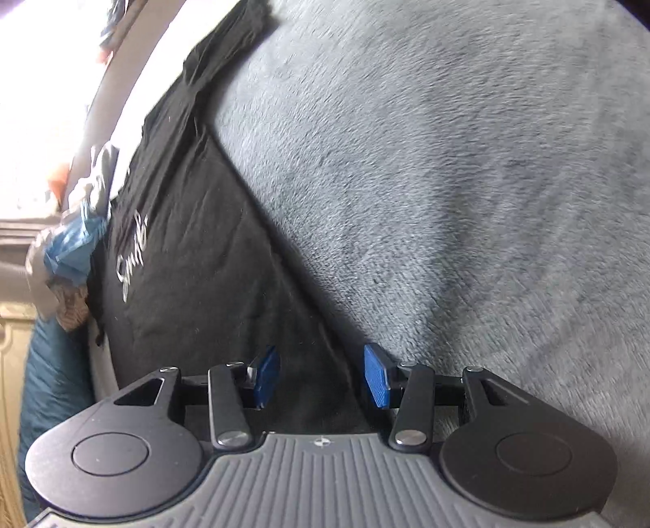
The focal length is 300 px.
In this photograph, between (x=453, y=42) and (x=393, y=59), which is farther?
(x=393, y=59)

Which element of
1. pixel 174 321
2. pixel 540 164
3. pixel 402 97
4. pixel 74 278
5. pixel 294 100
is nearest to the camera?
pixel 540 164

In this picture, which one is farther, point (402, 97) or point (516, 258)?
point (402, 97)

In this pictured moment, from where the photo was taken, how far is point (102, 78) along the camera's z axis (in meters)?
0.984

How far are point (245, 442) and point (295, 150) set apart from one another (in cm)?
19.4

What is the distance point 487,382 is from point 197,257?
25.4 cm

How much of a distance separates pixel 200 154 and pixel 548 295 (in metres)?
0.312

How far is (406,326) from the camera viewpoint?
0.505 ft

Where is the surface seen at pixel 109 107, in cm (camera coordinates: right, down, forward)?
(-118.2, -93.6, 113.4)

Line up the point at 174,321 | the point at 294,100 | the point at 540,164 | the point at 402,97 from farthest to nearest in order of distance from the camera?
the point at 174,321 → the point at 294,100 → the point at 402,97 → the point at 540,164

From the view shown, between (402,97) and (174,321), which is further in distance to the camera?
(174,321)

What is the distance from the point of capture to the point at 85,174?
1.288m

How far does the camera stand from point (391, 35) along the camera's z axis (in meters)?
0.148

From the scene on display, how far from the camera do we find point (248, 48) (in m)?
0.246

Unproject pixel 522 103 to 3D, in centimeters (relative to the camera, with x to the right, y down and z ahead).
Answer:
(9.7, -8.7, 10.9)

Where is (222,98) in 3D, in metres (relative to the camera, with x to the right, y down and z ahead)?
(-0.113, -0.195, 0.270)

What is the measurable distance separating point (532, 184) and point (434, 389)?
104 mm

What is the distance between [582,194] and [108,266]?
26.42 inches

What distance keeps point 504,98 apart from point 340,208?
4.55 inches

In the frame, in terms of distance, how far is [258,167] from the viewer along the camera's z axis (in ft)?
0.745

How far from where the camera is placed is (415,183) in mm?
150

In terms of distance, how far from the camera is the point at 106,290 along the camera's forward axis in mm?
495

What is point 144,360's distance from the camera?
32.9 cm
